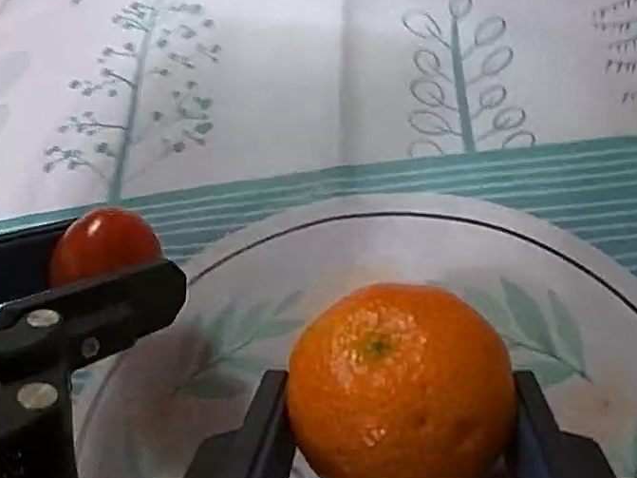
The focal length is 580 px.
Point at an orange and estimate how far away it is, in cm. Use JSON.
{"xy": [398, 396], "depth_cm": 9.2}
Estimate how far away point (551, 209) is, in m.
0.16
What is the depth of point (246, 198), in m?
0.18
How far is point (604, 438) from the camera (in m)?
0.13
